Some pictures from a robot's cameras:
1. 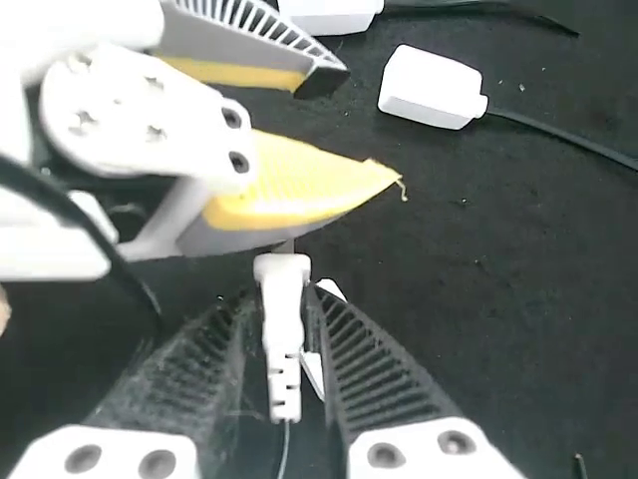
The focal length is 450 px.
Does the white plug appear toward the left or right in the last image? right
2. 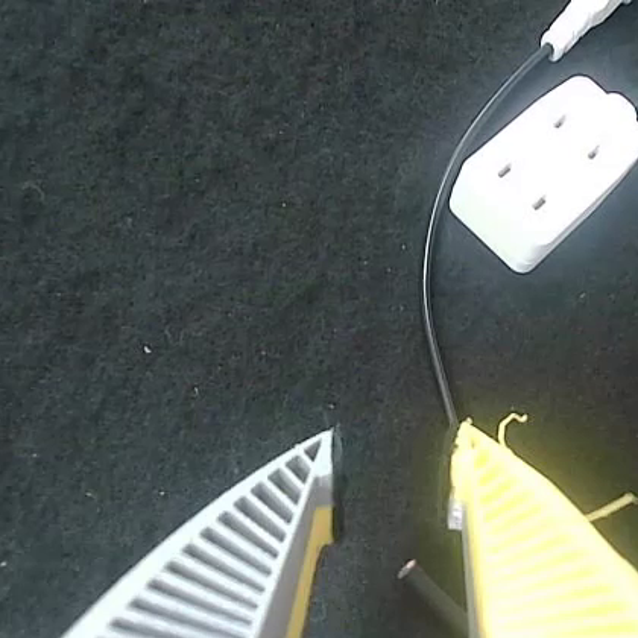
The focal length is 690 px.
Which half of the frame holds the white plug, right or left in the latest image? right
